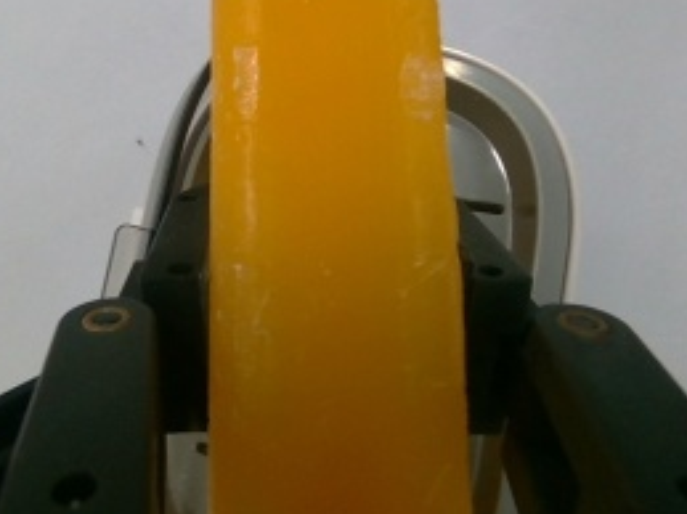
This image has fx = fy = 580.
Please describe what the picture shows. The picture shows a dark gripper around a long orange block, with a rounded, pale-rimmed object behind it on a light surface.
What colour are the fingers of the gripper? Black or very dark grey.
In this picture, how far from the camera is the surface at (309, 17)? approximately 81 millimetres
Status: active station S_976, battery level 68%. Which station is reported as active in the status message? The active station is S_976.
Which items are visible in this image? An orange block, black gripper fingers, a rounded white and metallic object, and a pale surface are visible.
Compute the depth of the surface at (248, 168) in camera coordinates. approximately 76 millimetres
How much extra distance from the camera does the surface at (99, 38) have compared with the surface at (354, 470)? approximately 102 millimetres
Next: depth of the surface at (685, 345) minus depth of the orange block at pixel (327, 258). approximately 96 millimetres
